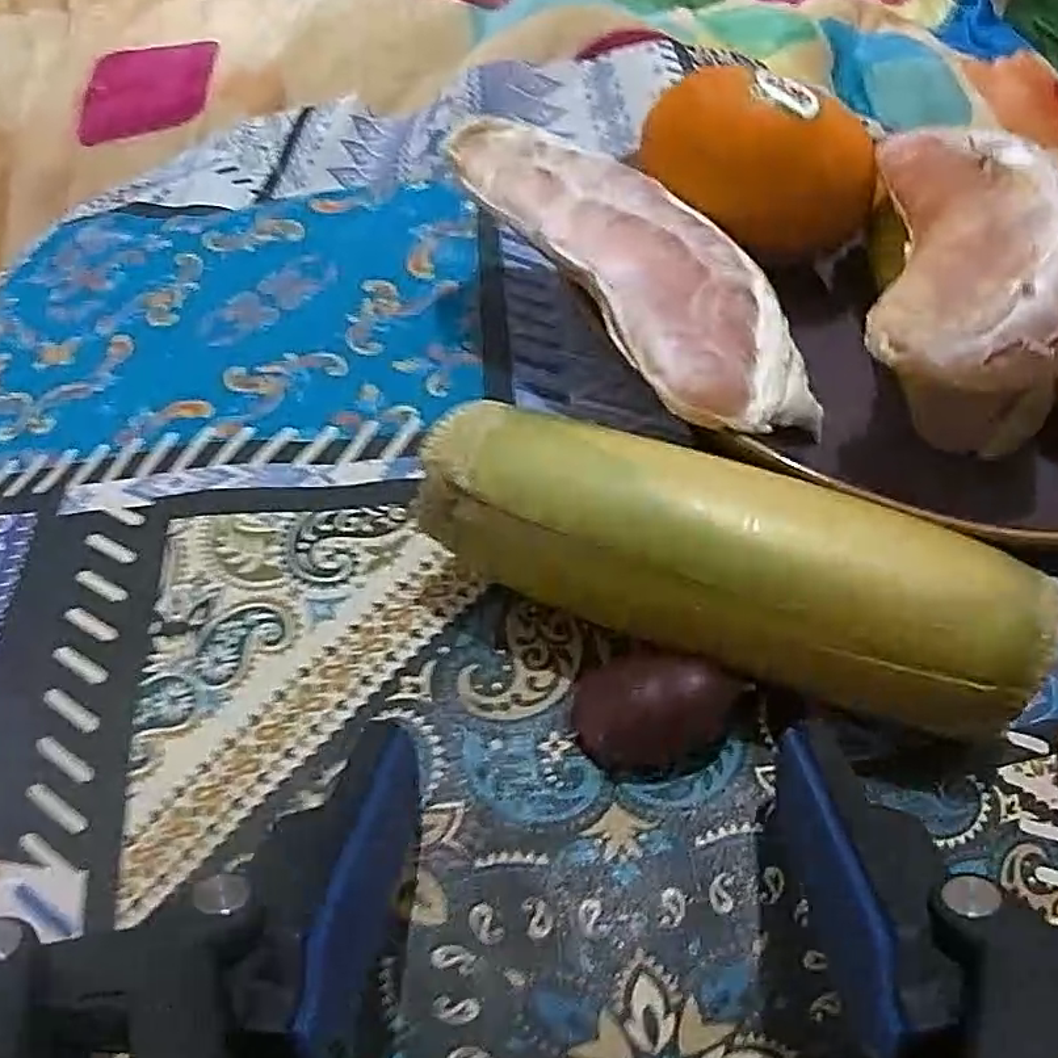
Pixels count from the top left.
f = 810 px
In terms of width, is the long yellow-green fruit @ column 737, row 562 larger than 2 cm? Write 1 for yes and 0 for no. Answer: 1
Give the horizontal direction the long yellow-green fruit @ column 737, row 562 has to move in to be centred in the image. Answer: left
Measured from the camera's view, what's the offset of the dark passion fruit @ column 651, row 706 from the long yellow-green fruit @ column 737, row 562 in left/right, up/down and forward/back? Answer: 1.3 cm to the left, then 2.4 cm down, then 0.6 cm forward
